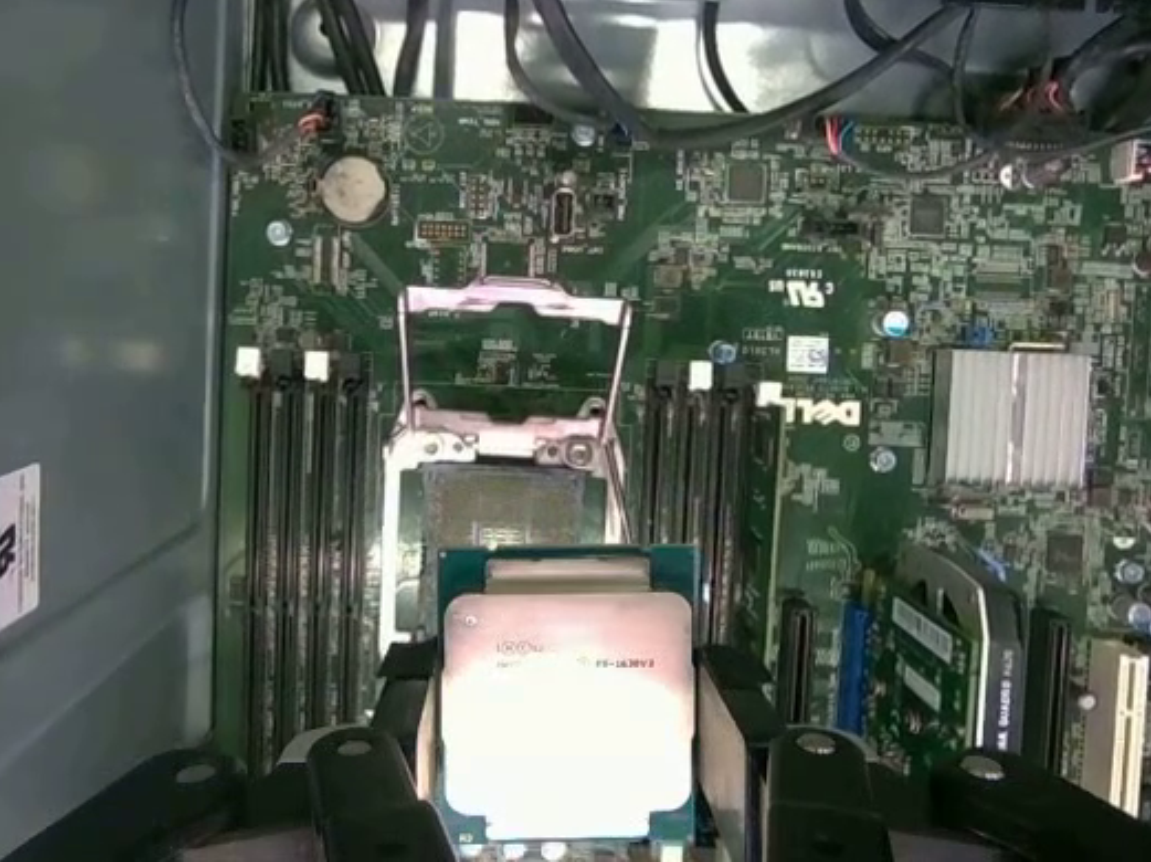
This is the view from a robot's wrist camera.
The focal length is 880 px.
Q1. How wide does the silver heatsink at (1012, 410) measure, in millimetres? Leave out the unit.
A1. 47

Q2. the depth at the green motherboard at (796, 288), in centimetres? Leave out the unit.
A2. 28.2

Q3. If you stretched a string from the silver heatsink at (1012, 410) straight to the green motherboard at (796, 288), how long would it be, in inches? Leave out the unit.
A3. 3.0

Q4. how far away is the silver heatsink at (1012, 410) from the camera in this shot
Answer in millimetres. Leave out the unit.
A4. 273

